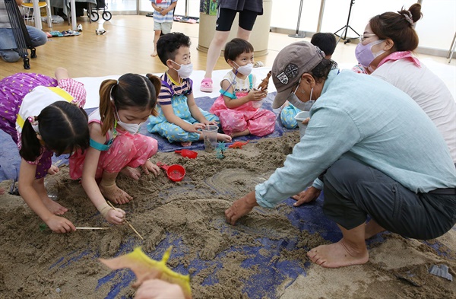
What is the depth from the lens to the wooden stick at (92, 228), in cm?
154.2
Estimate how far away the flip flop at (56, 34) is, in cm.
610.2
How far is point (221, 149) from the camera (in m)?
2.475
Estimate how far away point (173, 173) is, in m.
2.094
